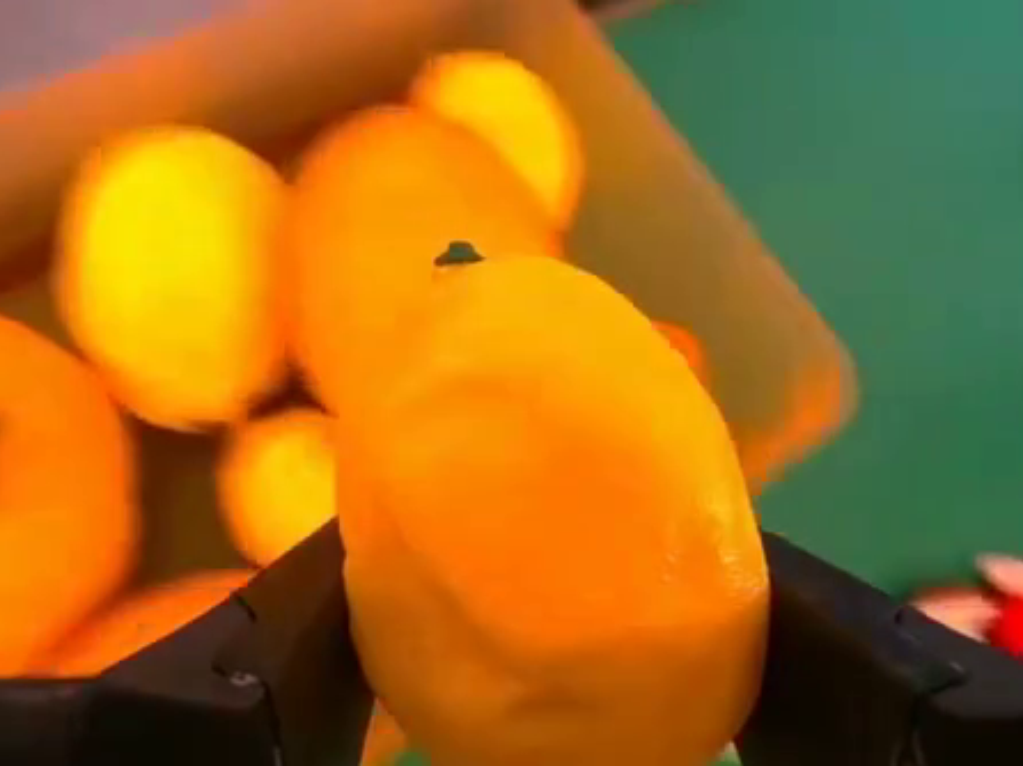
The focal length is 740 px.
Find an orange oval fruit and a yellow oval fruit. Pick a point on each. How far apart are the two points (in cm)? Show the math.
Orange oval fruit: pixel (409, 186), depth ≈ 18.8 cm
Yellow oval fruit: pixel (276, 462), depth ≈ 19.4 cm
Offset in the image plane ≈ 7.9 cm
Depth offset = 19.4 − 18.8 = 0.6 cm
Total distance = √(offset in the image plane² + depth offset²) = √(7.9² + 0.6²) = 7.9 cm
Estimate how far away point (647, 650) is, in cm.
7.4
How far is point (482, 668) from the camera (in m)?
0.076
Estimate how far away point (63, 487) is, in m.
0.170
